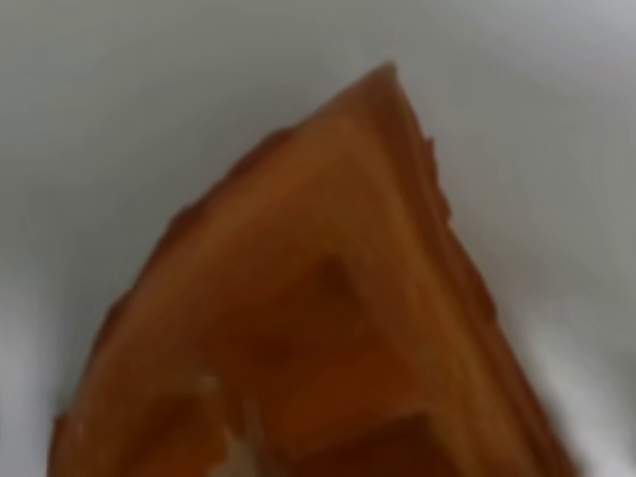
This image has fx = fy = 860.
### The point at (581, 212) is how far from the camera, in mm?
115 mm

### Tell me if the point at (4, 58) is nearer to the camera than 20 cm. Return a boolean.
true

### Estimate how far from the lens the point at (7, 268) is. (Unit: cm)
11.4 cm

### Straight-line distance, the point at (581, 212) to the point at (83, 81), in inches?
2.6 in

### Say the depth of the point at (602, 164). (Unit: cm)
11.3 cm

